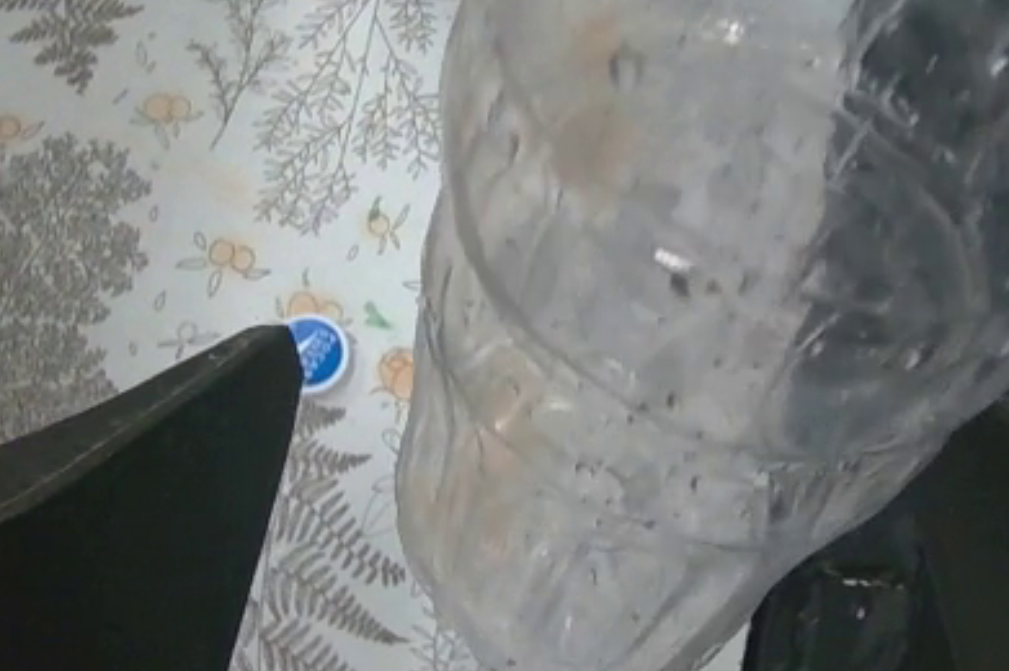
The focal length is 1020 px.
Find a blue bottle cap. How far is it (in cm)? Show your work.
Position in the image: (323, 347)
Opposite edges: (314, 315), (330, 386)
Apparent size = √((330 − 314)² + (386 − 315)²) = 73 px
Real size ≈ 2.6 cm
Depth = focal length × real size ÷ apparent size = 1020 × 2.6 ÷ 73 = 36.3 cm
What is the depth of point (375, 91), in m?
0.401
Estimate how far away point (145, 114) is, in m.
0.381
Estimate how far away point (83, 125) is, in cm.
37.5
